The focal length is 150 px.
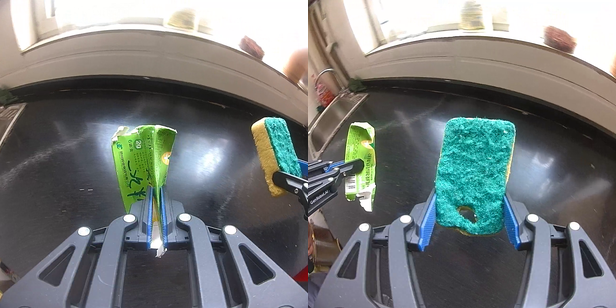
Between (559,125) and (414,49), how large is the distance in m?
0.422

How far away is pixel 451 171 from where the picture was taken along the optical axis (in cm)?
11.0

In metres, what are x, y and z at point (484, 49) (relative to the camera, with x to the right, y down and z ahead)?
(0.044, -0.218, 0.242)

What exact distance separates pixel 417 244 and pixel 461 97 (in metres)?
0.364

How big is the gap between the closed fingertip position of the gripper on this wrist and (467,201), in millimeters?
26

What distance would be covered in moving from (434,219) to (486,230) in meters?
0.039

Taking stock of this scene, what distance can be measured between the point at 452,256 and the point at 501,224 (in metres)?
0.142

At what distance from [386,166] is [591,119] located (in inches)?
18.58

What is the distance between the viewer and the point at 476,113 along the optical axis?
328 millimetres

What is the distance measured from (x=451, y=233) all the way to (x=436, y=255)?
4.5cm

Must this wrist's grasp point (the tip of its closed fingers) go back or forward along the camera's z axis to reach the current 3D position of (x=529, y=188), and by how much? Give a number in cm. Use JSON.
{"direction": "forward", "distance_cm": 9.2}

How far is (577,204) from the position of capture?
0.186 m

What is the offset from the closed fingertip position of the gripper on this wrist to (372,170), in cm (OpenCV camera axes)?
(-13.3, -1.5, 4.5)

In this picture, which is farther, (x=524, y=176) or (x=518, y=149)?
(x=518, y=149)

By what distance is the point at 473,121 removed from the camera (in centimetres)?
11.4

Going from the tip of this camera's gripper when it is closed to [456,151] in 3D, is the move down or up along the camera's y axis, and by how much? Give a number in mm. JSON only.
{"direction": "up", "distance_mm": 40}

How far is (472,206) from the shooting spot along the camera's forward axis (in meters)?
0.102

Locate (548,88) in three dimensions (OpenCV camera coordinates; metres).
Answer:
(0.178, -0.139, 0.239)

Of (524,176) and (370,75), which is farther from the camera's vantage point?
(370,75)

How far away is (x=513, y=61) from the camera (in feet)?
0.777

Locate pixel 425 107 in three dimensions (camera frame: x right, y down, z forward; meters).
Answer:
(-0.098, -0.122, 0.367)

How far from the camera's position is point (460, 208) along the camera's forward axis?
0.105m

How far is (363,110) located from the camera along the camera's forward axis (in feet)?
1.448

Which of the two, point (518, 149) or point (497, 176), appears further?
point (518, 149)

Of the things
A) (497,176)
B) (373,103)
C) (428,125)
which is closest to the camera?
(497,176)

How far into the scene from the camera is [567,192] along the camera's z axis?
202 millimetres

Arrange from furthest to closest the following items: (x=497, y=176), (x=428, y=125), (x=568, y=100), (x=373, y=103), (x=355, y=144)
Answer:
(x=373, y=103) > (x=428, y=125) > (x=568, y=100) > (x=355, y=144) > (x=497, y=176)
